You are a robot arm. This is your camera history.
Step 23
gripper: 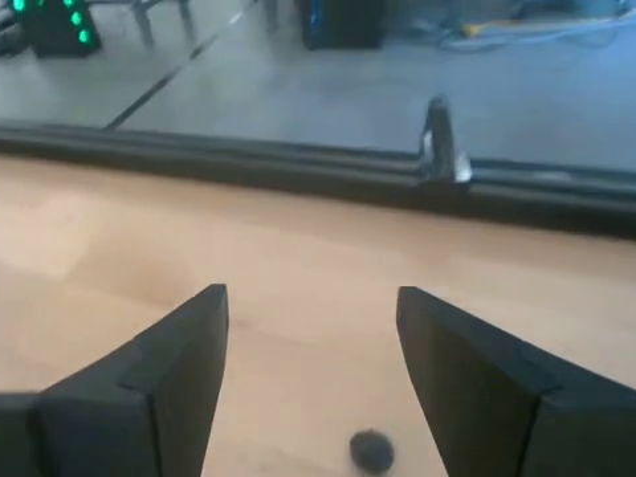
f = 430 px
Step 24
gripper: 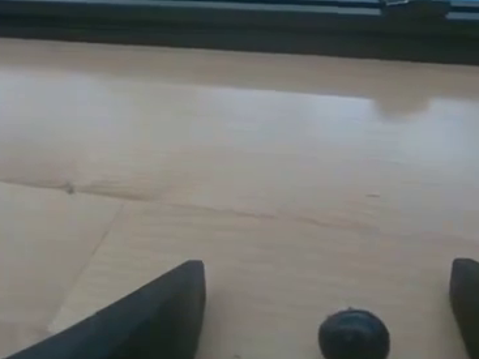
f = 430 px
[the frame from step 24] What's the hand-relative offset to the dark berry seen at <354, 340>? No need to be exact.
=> Right: 0.00 metres; down: 0.00 metres; back: 0.02 metres.
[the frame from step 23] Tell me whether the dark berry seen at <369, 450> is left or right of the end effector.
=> Right.
